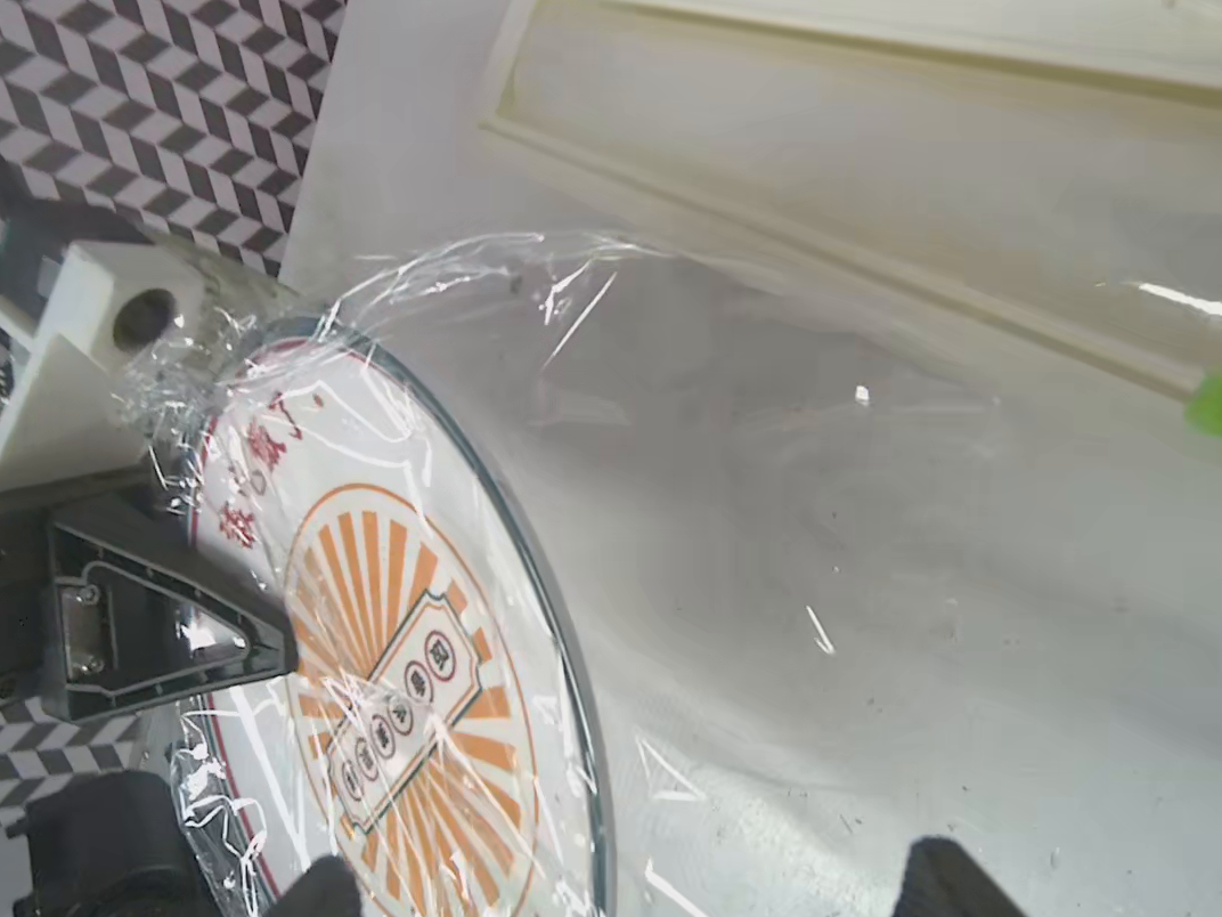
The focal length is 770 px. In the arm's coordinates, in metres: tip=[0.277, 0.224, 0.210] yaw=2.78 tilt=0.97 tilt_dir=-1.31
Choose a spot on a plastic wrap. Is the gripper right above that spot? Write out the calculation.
Plastic wrap: pixel (738, 451)
Where the gripper would land: (956, 745)
Error right in the picture ≈ -0.067 m
Error up in the picture ≈ 0.100 m
Picture right, in the arm's axes = (cos(yaw), sin(yaw)) = (cos(2.78), sin(2.78)) = (-0.935, 0.354)
Picture up, in the arm's axes = (-sin(yaw), cos(yaw)) = (-0.354, -0.935)
Move = error right * picture right + error up * picture up = -0.067 * (-0.935, 0.354) + 0.100 * (-0.354, -0.935) = (0.027, -0.117) m
New position = tip + move = (0.277, 0.224) + (0.027, -0.117) = (0.304, 0.107) m
Length of the move = sqrt(0.027^2 + (-0.117)^2) = 0.120 m
Lined up (within 0.02 m)? 0.120 >= 0.02, so no
